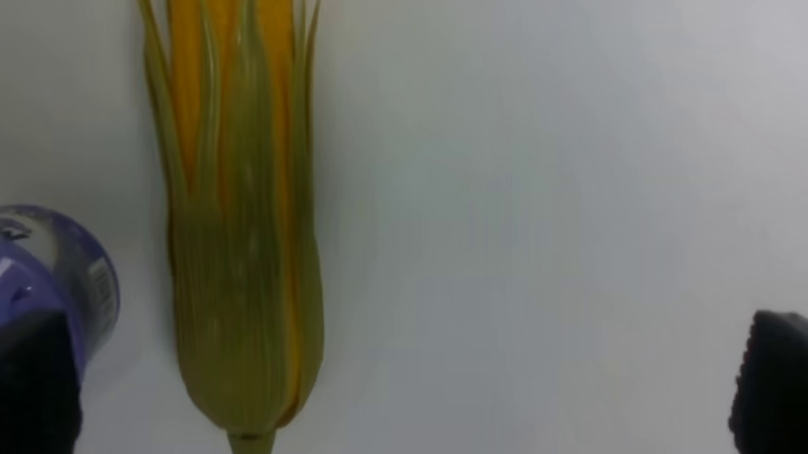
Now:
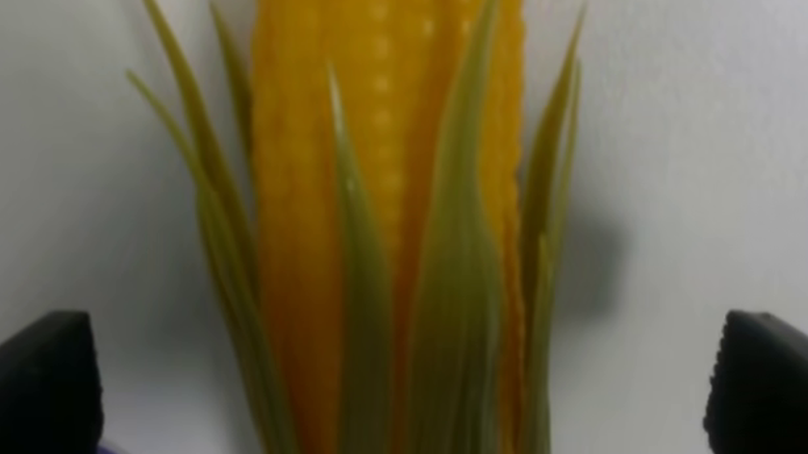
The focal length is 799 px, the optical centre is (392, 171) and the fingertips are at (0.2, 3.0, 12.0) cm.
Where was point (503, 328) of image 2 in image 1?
[276, 111]
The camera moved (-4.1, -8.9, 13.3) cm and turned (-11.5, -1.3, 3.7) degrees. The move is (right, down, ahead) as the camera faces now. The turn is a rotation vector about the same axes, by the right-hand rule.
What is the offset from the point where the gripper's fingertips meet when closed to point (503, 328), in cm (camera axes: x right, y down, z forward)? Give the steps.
Same point in image 1: (276, 111)
Lens distortion: small
With the camera's turn undone = (276, 111) rotated by (11.5, 1.3, -3.7) degrees = (282, -47)
Shift in y = -47 - 328 = -375 px
Pixels from centre = -47 - 171 = -218 px
Depth = (focal length × move down - pixels from centre × move ahead) / shift = (799 × (-8.9) - (-218) × 13.3) / (-375) = (-7111.1 - (-2899.4)) / (-375) = -4211.7 / (-375) = 11.2 cm
Right of the camera = (x - centre x) × depth / focal length = (503 - 392) × 11.2 / 799 = 1.6 cm
Down from the camera = (y - centre y) × depth / focal length = (328 - 171) × 11.2 / 799 = 2.2 cm
From the fingertips = (right, down, depth) - fingertips = (1.6, 2.2, 11.2) - (0.2, 3.0, 12.0) = (1.4, -0.8, -0.8) cm
Between the fingers? maybe
